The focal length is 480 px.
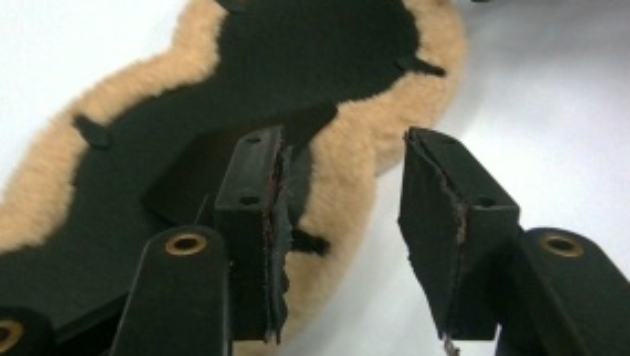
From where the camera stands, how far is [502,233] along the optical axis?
7.4cm

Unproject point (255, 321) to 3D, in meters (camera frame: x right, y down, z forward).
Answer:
(-0.010, 0.024, 0.080)

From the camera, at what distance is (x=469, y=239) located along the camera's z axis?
75mm

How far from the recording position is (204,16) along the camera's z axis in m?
0.218

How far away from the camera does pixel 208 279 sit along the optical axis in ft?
0.203

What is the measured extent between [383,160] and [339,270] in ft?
0.163

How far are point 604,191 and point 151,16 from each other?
240 mm

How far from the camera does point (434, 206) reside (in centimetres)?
8.5

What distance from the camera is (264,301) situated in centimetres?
7.9

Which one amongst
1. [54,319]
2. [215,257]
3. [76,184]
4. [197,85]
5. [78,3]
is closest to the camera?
[215,257]

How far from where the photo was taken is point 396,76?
0.197m

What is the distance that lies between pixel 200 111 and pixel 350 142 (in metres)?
0.063

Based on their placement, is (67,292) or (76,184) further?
(76,184)

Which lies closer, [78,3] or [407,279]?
[407,279]

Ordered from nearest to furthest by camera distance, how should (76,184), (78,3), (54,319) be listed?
(54,319) < (76,184) < (78,3)

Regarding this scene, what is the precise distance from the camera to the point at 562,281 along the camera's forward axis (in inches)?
2.47

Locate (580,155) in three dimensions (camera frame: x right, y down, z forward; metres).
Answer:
(0.111, -0.009, 0.203)

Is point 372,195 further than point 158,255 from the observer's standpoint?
Yes

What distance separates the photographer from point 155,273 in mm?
63

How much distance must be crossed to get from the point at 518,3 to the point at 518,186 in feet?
0.383

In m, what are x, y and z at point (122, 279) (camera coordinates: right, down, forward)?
(-0.063, 0.033, 0.157)

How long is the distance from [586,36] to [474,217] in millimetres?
215

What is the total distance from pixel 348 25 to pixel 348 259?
0.111 metres
